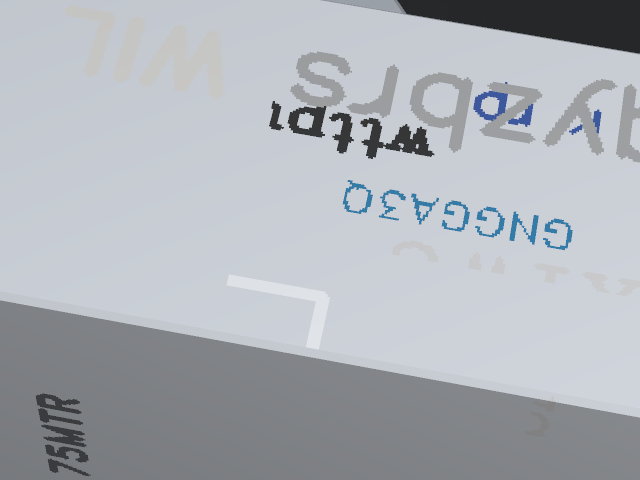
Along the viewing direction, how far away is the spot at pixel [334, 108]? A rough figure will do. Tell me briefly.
Looks like 25 centimetres.
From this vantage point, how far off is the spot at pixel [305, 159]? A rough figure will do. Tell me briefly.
About 25 centimetres from the camera.
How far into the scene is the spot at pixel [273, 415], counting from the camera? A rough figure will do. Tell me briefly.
25 centimetres.
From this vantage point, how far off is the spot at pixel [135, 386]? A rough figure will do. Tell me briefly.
Roughly 25 centimetres.
